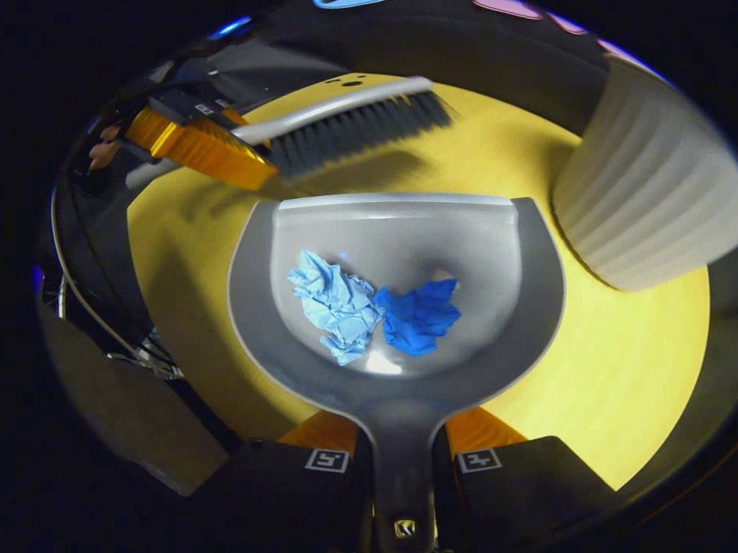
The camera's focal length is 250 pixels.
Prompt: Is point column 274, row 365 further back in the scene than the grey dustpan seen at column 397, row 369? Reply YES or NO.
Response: NO

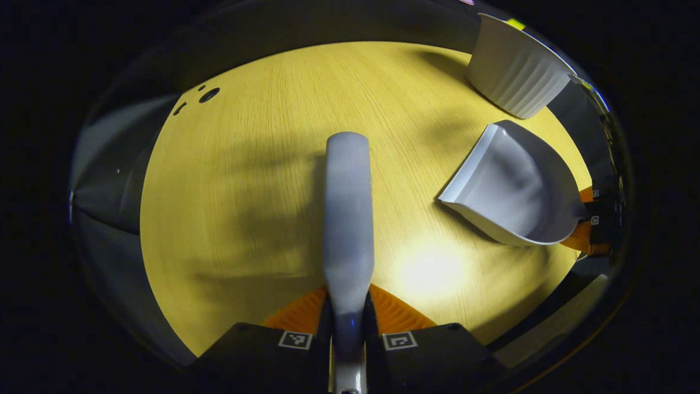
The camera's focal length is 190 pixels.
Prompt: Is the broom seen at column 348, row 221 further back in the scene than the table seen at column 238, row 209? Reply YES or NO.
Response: NO

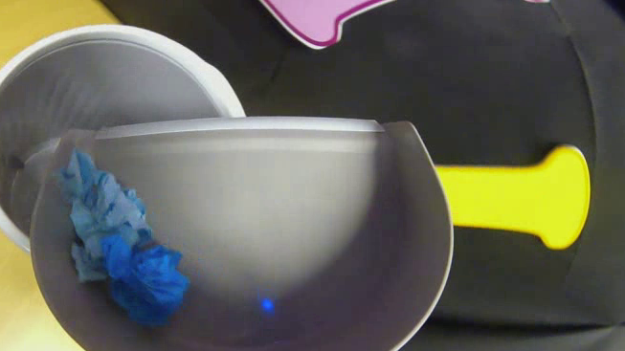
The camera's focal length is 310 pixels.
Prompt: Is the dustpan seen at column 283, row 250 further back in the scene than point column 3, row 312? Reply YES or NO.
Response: NO

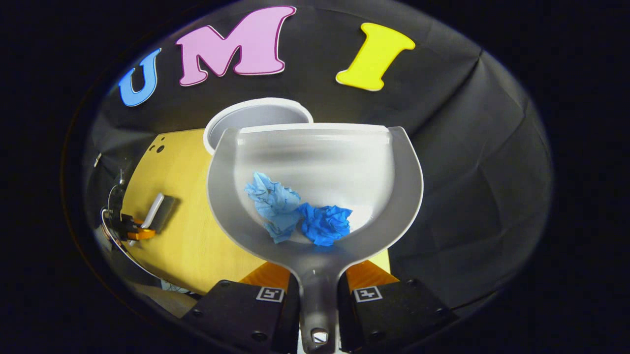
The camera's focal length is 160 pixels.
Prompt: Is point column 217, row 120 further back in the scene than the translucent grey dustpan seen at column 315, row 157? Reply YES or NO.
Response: YES

